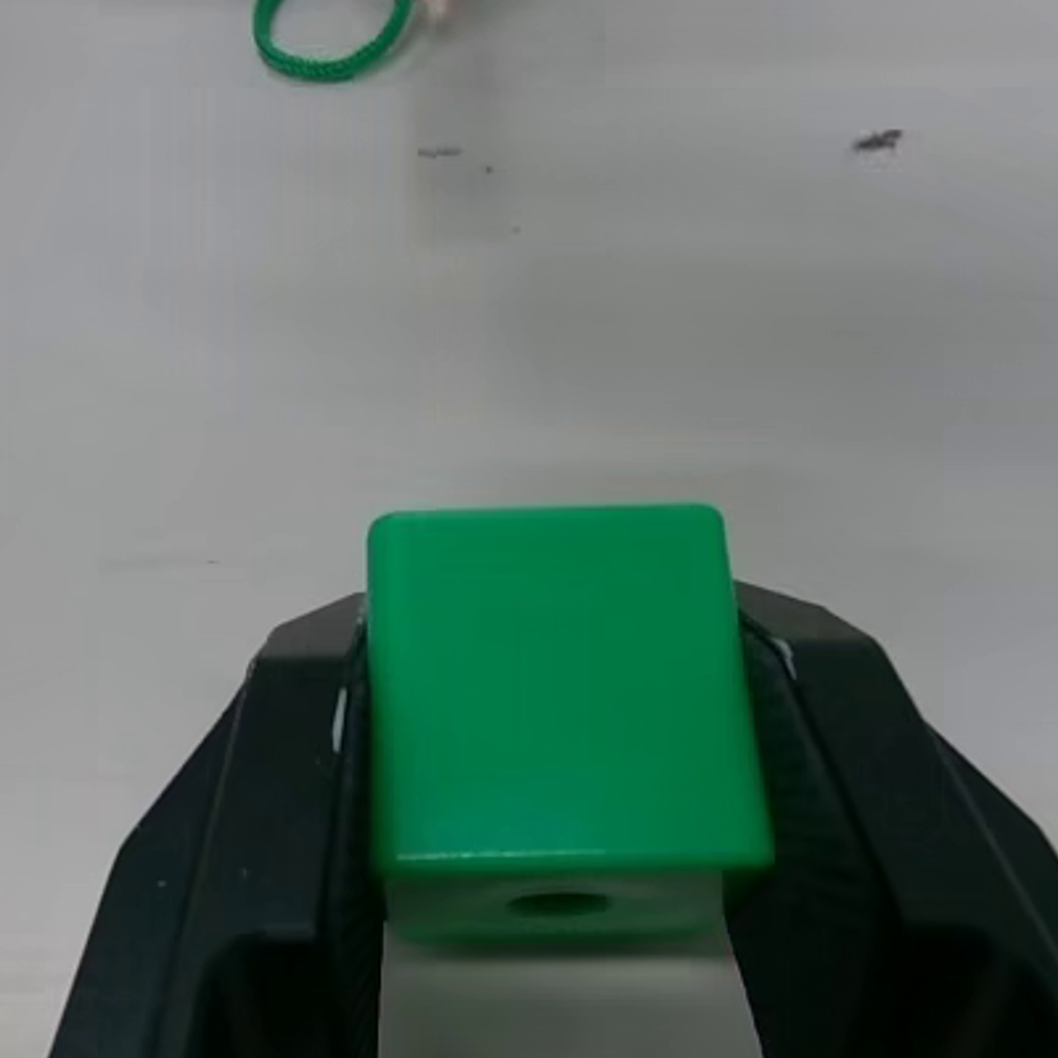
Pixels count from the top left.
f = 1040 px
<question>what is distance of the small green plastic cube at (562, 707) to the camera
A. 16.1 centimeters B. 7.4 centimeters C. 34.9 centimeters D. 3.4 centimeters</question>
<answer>B. 7.4 centimeters</answer>
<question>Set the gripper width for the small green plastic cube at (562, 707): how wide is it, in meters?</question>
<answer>0.027 meters</answer>
